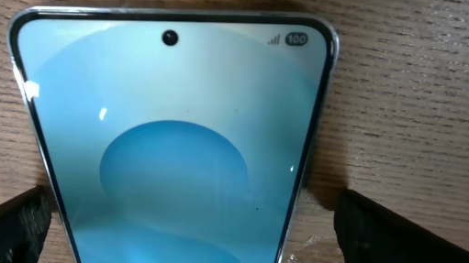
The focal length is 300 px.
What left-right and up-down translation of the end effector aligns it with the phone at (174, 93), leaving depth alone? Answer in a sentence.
Aligning the claw with the phone at (174, 93) in the gripper frame takes 0.4 cm to the left and 4.2 cm up.
